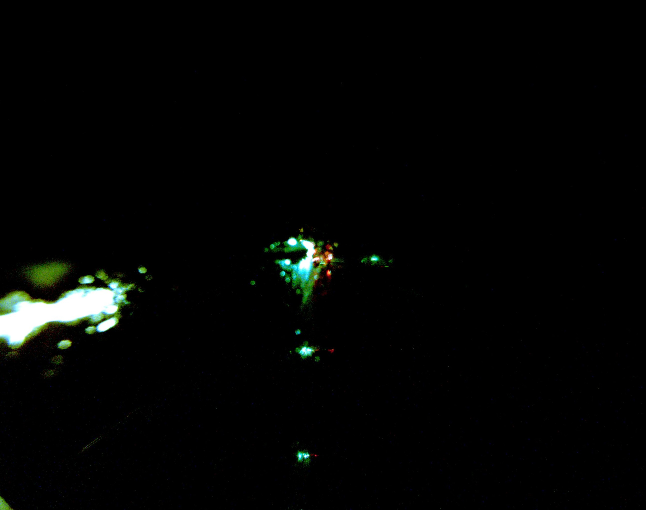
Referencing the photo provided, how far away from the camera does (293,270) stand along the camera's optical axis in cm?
5268

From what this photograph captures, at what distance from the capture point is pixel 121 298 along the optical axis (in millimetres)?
3379

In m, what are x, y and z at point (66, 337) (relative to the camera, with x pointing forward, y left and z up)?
(2.97, 3.21, -1.02)

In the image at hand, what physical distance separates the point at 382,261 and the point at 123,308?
24155 mm

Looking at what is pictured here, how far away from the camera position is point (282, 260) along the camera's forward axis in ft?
172

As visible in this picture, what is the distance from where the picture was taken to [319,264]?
24.4 meters

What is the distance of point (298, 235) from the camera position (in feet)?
174

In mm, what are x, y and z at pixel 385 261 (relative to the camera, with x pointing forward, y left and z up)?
(25927, -6229, -789)

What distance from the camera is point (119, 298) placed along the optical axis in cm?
338

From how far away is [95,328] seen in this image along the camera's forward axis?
2.98 m

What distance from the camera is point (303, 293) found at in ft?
31.7

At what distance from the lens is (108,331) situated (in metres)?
3.02

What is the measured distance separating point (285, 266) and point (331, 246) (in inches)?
429

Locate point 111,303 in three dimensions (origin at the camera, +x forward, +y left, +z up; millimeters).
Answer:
(3320, 2967, -673)
